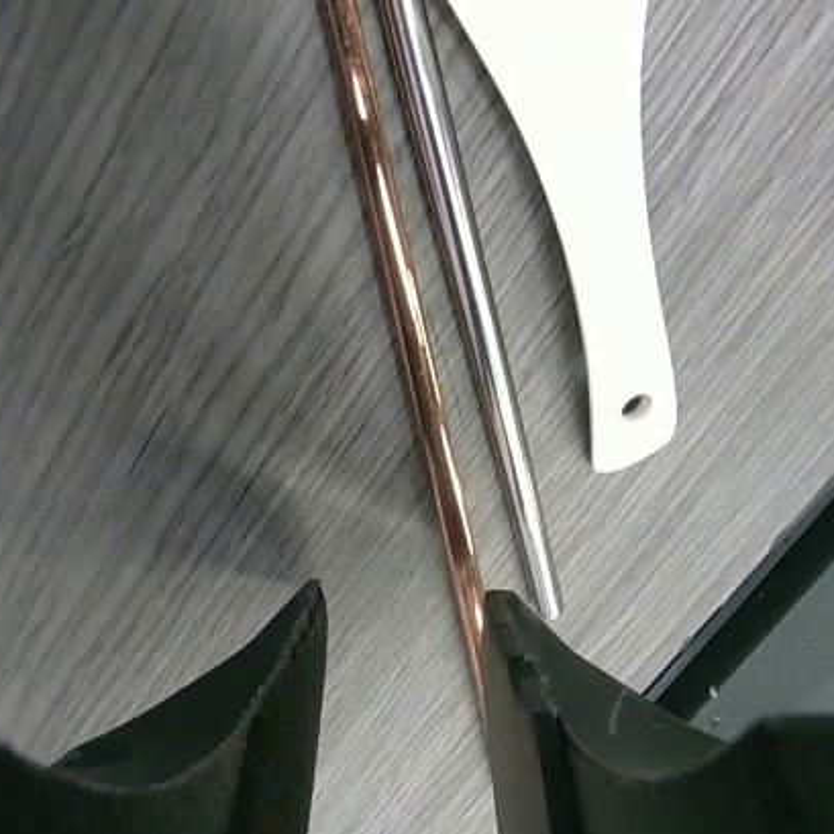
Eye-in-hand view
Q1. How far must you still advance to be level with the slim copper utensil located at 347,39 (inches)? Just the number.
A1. 1.3

